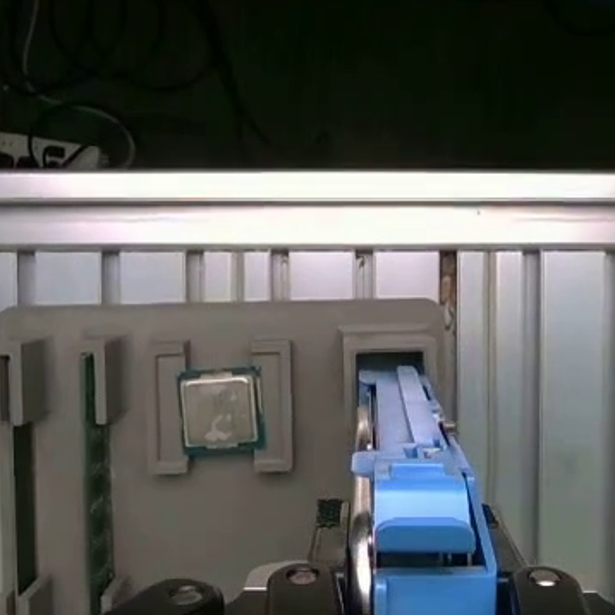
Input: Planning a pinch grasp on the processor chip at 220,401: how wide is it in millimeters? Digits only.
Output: 35
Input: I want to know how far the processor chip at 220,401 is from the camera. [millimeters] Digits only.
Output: 301
